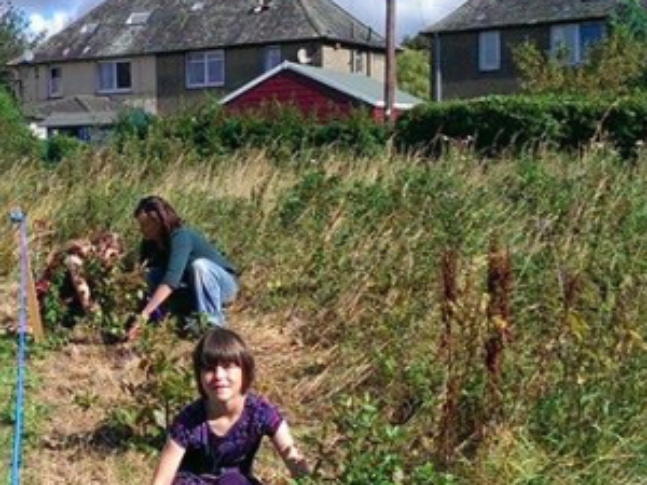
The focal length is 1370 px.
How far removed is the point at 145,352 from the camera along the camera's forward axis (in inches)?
239

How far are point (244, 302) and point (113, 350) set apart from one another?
121cm

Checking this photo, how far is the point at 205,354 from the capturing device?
435 centimetres

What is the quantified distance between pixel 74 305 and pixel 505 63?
37062mm

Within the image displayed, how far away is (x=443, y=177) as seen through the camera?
997 cm

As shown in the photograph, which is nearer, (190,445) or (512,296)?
(190,445)

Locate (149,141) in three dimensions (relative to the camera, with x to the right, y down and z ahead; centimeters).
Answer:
(-215, -126, 1695)

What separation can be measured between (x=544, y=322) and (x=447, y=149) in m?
7.09

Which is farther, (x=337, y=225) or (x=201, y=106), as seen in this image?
(x=201, y=106)

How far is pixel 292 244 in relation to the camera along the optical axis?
30.7 feet

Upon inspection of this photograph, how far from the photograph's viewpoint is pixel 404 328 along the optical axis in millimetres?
6836

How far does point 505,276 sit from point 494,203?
400 cm

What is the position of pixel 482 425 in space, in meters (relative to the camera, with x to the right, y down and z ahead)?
(0.58, 0.68, 5.25)

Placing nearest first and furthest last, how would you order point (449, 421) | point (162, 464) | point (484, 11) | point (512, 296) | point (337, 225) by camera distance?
point (162, 464) < point (449, 421) < point (512, 296) < point (337, 225) < point (484, 11)

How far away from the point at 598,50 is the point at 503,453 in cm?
3076

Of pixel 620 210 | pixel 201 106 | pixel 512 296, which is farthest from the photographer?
pixel 201 106

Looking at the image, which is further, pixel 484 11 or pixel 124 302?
pixel 484 11

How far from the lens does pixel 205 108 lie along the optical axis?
2515 centimetres

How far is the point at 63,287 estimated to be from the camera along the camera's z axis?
839 cm

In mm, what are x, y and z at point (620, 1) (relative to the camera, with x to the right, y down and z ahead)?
(8504, -7017, 41619)

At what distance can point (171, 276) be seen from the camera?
7620 millimetres

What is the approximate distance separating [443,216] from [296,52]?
39887 millimetres

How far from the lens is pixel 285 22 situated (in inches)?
1906
